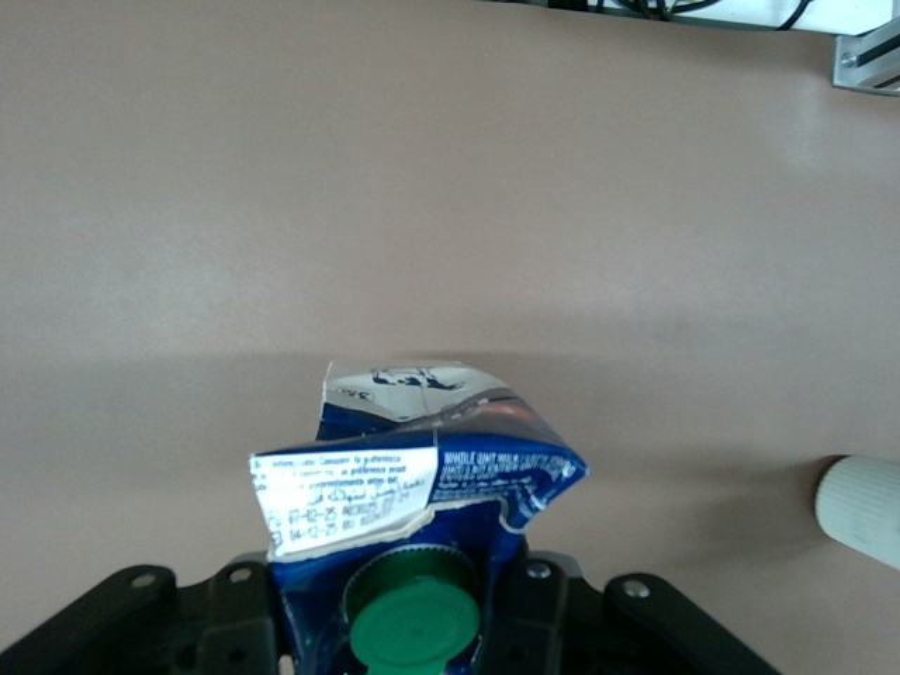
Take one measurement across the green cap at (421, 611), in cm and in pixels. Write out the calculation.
Physical span: about 2.8 cm
Edges: (346, 611), (478, 611)
Span in pixels = 478 - 346 = 132 px
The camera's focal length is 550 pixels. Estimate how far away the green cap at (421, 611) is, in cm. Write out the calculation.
Distance = focal length * physical span / span in pixels = 550 * 2.8 / 132 = 11.7 cm
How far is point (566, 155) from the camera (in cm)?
42.5
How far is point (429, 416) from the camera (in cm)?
13.1
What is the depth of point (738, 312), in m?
0.454
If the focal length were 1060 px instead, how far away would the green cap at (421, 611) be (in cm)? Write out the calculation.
Distance = focal length * physical span / span in pixels = 1060 * 2.8 / 132 = 22.5 cm
